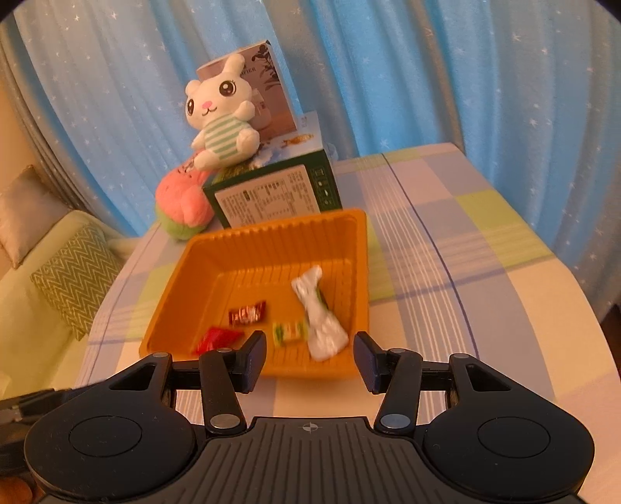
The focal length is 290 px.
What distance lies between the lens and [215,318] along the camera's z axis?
1.290ft

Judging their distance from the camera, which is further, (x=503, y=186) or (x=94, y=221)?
(x=94, y=221)

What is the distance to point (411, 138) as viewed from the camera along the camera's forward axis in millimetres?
655

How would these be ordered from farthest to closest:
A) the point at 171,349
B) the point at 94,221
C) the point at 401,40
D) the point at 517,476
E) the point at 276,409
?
the point at 94,221 > the point at 401,40 > the point at 171,349 > the point at 276,409 > the point at 517,476

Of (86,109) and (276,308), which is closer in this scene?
(276,308)

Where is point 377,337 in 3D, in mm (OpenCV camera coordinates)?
(75, 76, 309)

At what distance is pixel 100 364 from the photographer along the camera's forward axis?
15.63 inches

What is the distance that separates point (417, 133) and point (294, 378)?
636 millimetres

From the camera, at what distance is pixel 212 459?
44 millimetres

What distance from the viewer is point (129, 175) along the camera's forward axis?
100.8 centimetres

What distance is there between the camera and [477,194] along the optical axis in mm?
416

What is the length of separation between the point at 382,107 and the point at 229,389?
0.74 m

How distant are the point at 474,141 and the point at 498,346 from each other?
22.52 inches

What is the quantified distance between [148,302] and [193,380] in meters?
0.46

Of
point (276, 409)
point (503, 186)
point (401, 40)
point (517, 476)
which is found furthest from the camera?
point (503, 186)

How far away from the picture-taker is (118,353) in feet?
1.32

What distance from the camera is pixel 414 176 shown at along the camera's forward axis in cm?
50.4

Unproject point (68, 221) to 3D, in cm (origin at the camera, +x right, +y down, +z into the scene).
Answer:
(-116.6, -22.6, 103.0)

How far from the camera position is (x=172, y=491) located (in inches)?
1.35

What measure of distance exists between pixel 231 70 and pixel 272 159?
17.6 centimetres

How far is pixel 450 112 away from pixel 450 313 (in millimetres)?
461

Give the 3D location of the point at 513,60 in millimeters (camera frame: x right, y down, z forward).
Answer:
(452, -462, 397)

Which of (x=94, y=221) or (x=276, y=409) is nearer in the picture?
(x=276, y=409)
